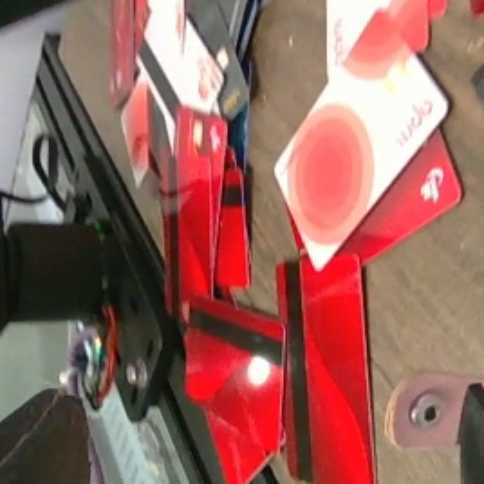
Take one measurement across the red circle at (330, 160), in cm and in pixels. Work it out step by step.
Physical span: about 5.2 cm
Edge pixels: (330, 105), (330, 242)
Apparent span = 242 - 105 = 137 px
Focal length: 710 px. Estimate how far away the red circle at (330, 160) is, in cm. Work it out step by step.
Depth = focal length * physical span / apparent span = 710 * 5.2 / 137 = 26.9 cm
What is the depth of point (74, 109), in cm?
57.1
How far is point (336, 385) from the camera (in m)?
0.26
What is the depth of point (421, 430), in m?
0.18
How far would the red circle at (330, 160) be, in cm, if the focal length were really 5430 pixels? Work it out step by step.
Depth = focal length * physical span / apparent span = 5430 * 5.2 / 137 = 206.1 cm
